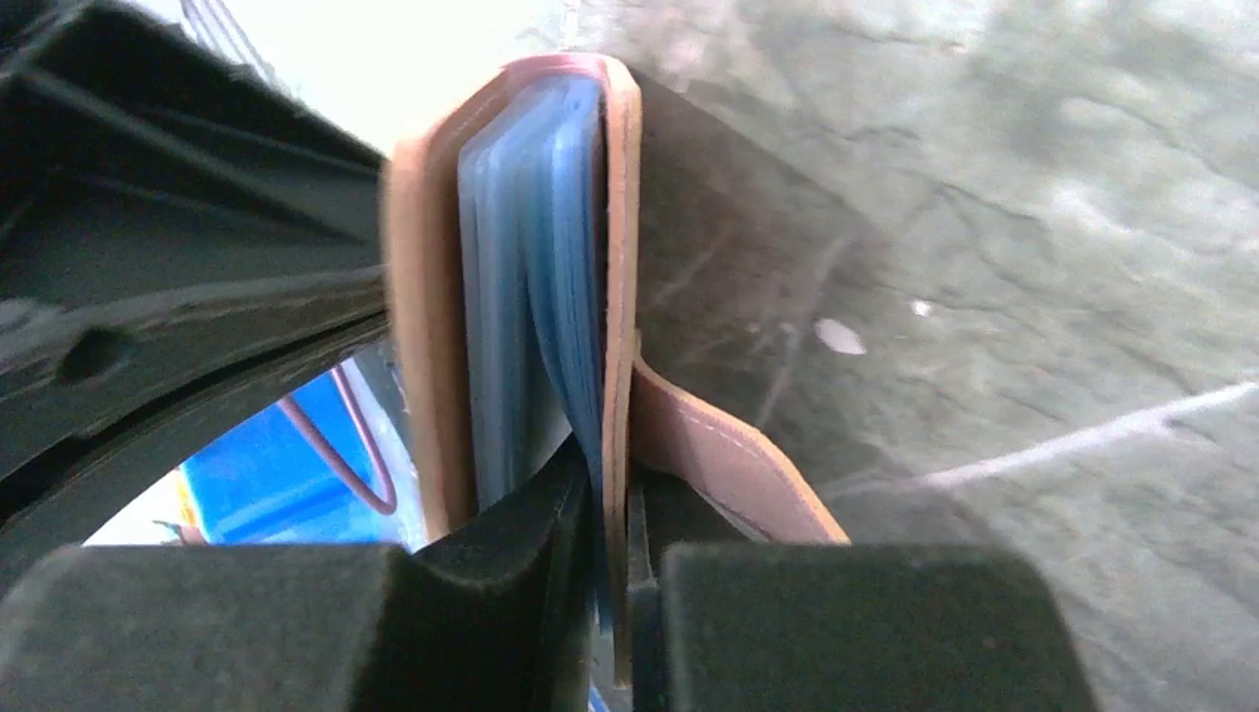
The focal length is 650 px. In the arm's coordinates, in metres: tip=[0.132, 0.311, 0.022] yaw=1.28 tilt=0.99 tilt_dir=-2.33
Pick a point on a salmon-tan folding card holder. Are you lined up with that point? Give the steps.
Salmon-tan folding card holder: at (667, 430)
Going straight down, the gripper lands at: (650, 419)
Offset right in the image ≈ 0.033 m
Offset up in the image ≈ 0.025 m
Image right, in the arm's axes = (cos(yaw), sin(yaw)) = (cos(1.28), sin(1.28)) = (0.287, 0.958)
Image up, in the arm's axes = (-sin(yaw), cos(yaw)) = (-0.958, 0.287)
Move = offset right × image right + offset up × image up = 0.033 × (0.287, 0.958) + 0.025 × (-0.958, 0.287) = (-0.014, 0.039) m
Target = tip + move = (0.132, 0.311) + (-0.014, 0.039) = (0.118, 0.350) m
Distance to move = √((-0.014)² + 0.039²) = 0.041 m
Lined up (within 0.02 m)? 0.041 ≥ 0.02, so no
